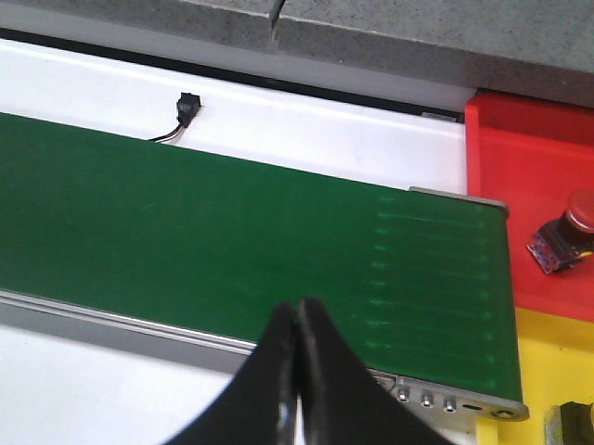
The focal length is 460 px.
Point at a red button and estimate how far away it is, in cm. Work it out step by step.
Location: (580, 209)
Endpoints: (581, 188), (581, 230)
Size in the image = 230 - 188 = 42 px
Physical size ≈ 3.4 cm
Depth = focal length × physical size / size in the image = 460 × 3.4 / 42 = 37.2 cm
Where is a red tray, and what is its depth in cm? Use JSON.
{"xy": [529, 146], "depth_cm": 50.2}
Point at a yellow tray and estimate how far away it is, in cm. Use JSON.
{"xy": [555, 343], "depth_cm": 36.6}
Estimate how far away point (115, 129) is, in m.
0.483
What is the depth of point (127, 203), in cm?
34.2
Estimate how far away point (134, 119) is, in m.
0.494
